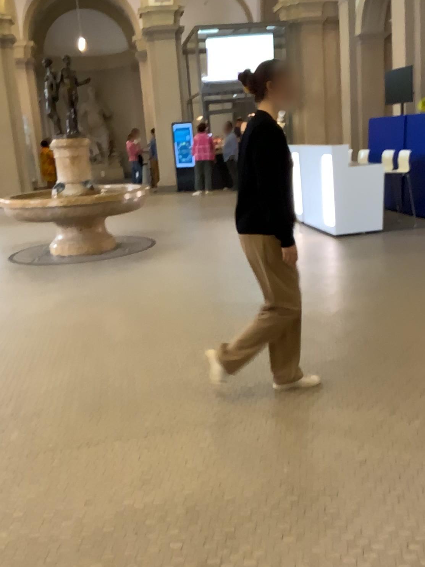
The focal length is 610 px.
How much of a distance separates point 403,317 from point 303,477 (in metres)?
2.25

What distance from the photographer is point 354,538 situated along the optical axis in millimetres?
2160

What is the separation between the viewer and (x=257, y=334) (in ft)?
10.5

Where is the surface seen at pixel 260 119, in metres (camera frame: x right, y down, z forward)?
(0.23, -0.78, 2.91)

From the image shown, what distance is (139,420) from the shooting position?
318 cm

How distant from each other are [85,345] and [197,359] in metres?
0.91

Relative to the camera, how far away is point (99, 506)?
97.2 inches

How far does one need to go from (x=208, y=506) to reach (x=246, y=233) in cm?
130

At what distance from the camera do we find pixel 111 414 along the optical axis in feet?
10.7

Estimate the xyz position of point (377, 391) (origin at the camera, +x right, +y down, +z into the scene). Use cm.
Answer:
(88, 58, 329)

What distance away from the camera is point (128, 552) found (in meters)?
2.19

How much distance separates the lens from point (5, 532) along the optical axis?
236 centimetres

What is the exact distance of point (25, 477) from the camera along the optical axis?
2.72 meters

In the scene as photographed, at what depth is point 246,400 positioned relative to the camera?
330 centimetres

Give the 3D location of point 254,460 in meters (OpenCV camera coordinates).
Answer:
(0.18, 0.77, 2.71)

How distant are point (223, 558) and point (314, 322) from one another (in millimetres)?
2594
